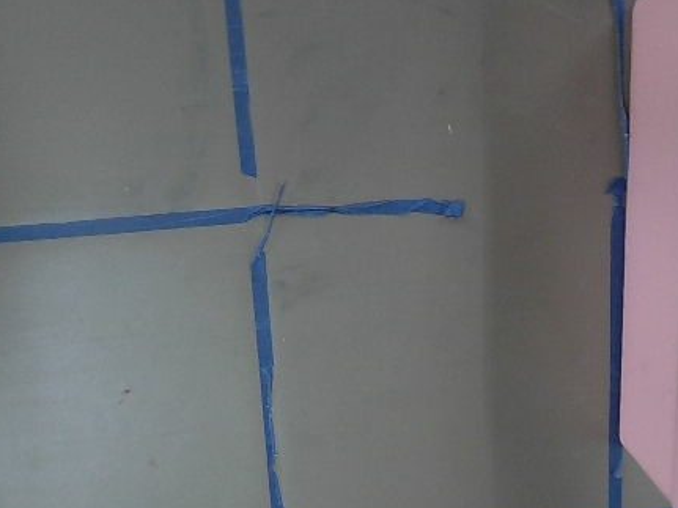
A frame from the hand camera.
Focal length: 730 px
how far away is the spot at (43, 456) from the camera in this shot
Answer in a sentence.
The distance from the camera to the spot at (43, 456) is 472 mm.
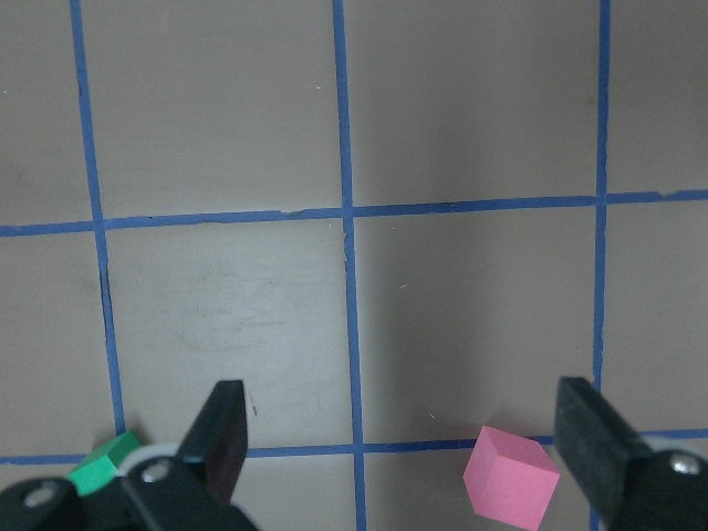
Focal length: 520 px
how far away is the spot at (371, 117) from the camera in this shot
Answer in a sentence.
The distance from the camera to the spot at (371, 117) is 475 mm.
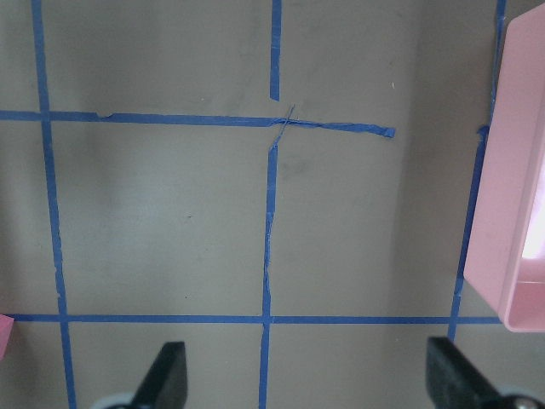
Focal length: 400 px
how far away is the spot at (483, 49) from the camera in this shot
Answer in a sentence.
The distance from the camera to the spot at (483, 49) is 420 mm.
